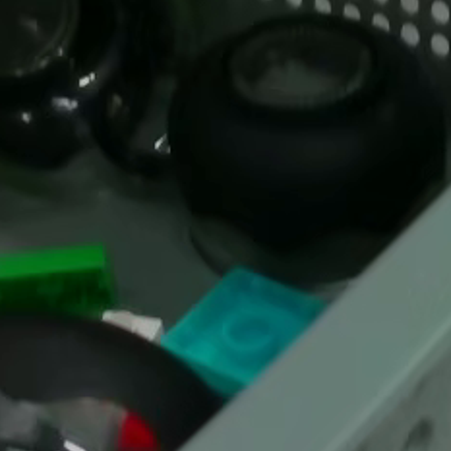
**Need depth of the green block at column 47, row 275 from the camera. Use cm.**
30.6 centimetres

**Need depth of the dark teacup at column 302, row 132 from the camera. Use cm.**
29.1 centimetres

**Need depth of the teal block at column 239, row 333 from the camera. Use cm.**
29.4 centimetres

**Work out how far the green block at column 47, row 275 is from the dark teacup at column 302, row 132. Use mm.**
77 millimetres

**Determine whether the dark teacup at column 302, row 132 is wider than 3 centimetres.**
yes

